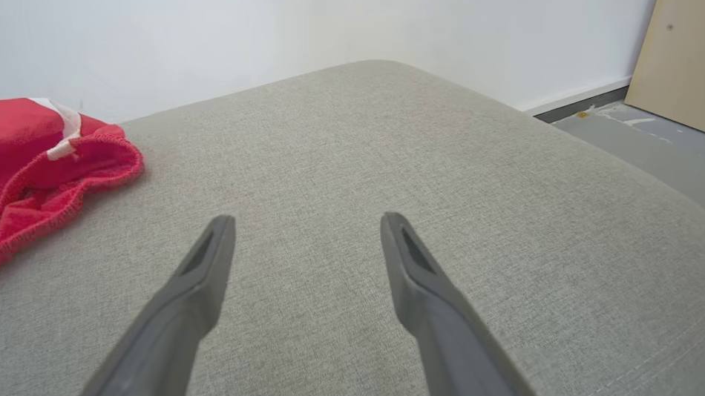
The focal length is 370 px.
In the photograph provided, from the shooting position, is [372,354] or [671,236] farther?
[671,236]

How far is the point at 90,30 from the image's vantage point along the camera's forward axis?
53.6cm

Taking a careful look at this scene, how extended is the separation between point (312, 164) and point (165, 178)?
4.95 inches

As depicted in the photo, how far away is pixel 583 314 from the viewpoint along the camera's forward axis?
0.195 m

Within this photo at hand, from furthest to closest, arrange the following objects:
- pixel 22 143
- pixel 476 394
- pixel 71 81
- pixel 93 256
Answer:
pixel 71 81
pixel 22 143
pixel 93 256
pixel 476 394

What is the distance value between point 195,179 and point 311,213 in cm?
11.2

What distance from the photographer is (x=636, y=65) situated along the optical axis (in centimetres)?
104.9

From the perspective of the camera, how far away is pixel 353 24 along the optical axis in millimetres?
697

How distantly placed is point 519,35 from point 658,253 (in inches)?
30.17

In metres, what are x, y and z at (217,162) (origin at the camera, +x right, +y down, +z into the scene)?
(-0.118, -0.031, 0.313)

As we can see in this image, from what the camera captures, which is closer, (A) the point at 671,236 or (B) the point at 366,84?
(A) the point at 671,236

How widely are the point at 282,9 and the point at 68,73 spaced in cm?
36.6

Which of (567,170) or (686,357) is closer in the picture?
(686,357)

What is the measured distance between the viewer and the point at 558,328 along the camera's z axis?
189 millimetres

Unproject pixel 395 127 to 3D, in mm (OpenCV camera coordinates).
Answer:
(40, -65, 348)

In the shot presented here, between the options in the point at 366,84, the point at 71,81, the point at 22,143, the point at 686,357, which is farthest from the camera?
the point at 71,81

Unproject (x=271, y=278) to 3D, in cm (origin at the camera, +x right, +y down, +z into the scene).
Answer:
(-4.8, 4.8, 21.4)

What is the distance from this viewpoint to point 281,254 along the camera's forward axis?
8.97 inches

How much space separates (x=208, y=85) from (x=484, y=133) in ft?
1.669

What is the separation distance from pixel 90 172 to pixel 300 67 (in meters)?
0.480

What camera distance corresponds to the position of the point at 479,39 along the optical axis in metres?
0.816

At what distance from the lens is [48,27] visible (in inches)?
20.17

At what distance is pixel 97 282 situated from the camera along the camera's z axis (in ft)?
0.697
